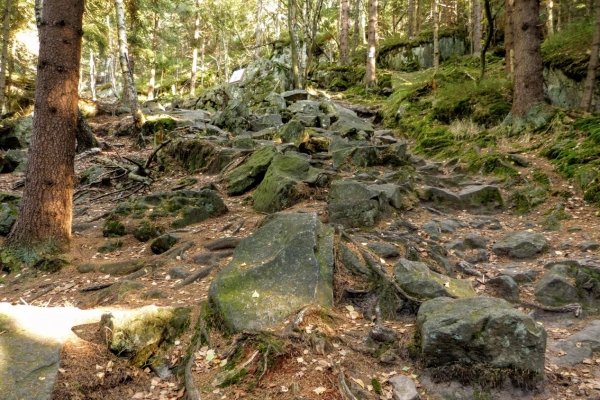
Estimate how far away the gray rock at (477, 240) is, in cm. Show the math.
Edge pixels: (464, 237), (487, 245)
Physical size ~ 37.0 cm
Size in pixels = sqrt((487 - 464)**2 + (245 - 237)**2) = 24 px
Focal length ~ 410 px
Distance = focal length * physical size / size in pixels = 410 * 37.0 / 24 = 632.1 cm
